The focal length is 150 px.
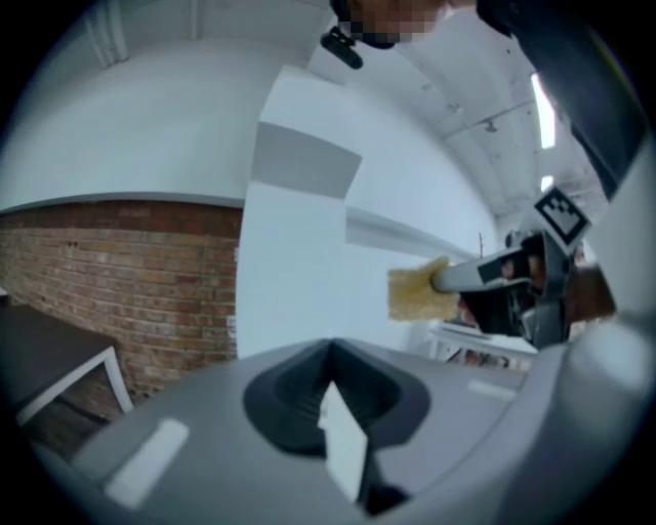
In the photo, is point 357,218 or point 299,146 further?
point 357,218

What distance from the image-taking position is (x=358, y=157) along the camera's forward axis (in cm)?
51.0

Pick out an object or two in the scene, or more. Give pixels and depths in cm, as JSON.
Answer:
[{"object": "scrubber", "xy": [416, 293], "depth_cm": 15.3}]

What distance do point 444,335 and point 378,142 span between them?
137.7 centimetres

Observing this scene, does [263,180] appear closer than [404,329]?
Yes

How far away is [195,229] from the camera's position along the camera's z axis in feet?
1.729

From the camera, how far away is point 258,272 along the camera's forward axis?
486 mm

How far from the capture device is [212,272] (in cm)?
56.6

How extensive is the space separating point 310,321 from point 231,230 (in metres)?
0.506

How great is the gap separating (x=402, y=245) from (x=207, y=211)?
3.884 ft

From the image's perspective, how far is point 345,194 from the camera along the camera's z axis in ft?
2.037

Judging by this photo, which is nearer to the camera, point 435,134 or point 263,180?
point 263,180

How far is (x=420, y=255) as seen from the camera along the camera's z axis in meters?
1.167

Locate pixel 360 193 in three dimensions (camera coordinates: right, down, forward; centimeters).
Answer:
(16.0, -34.1, 71.9)

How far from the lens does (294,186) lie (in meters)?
0.540

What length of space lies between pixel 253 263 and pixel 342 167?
0.472 metres

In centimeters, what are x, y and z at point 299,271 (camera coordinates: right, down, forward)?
(-10.1, 3.3, 54.4)

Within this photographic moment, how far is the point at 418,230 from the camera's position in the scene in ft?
3.161
